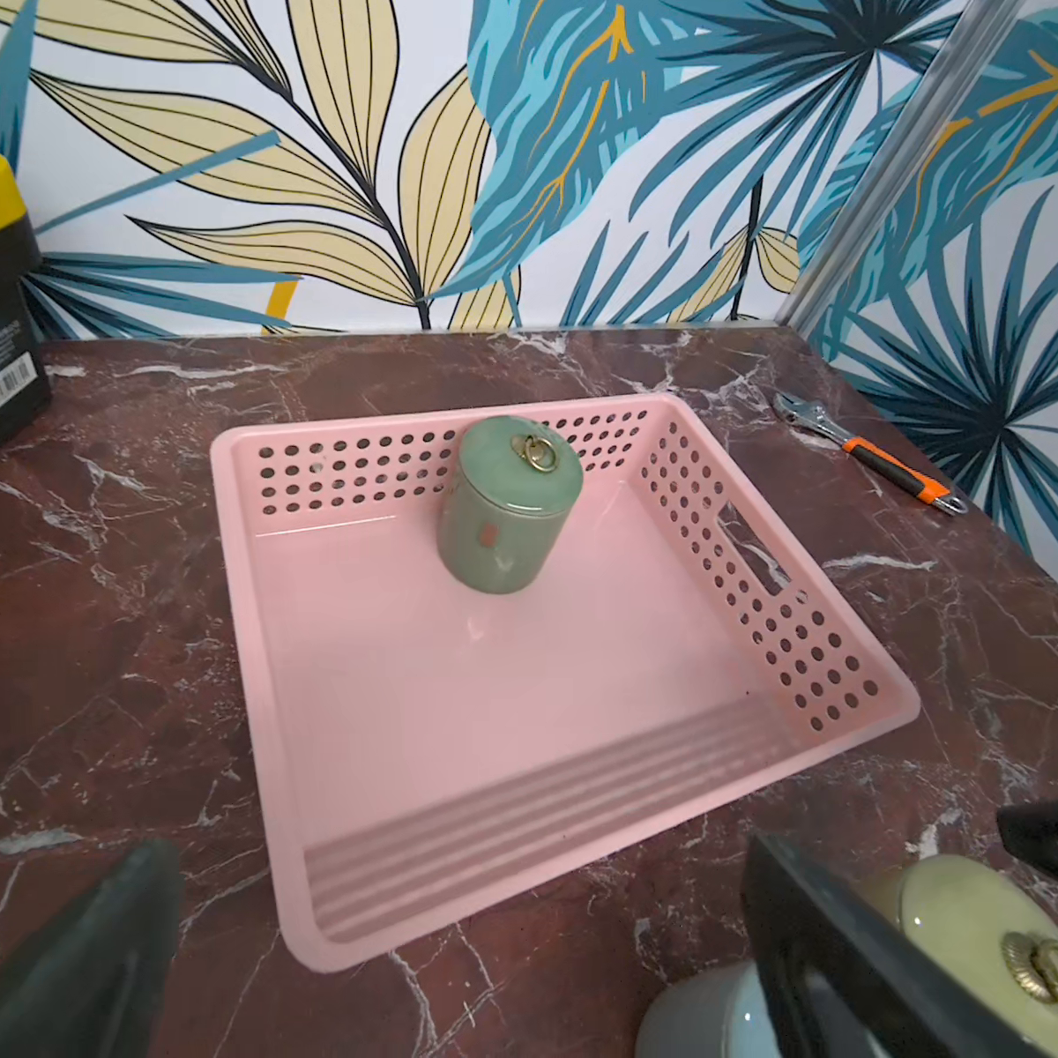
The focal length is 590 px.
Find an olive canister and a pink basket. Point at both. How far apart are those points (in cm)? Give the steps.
Olive canister: pixel (510, 501), depth ≈ 34.5 cm
Pink basket: pixel (481, 740), depth ≈ 34.3 cm
Gap across the image ≈ 13.0 cm
Depth gap = 34.5 - 34.3 = 0.2 cm
Distance = √(gap across the image² + depth gap²) = √(13.0² + 0.2²) = 13.0 cm
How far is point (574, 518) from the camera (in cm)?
46.7
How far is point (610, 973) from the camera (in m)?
0.287
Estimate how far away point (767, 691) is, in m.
0.404
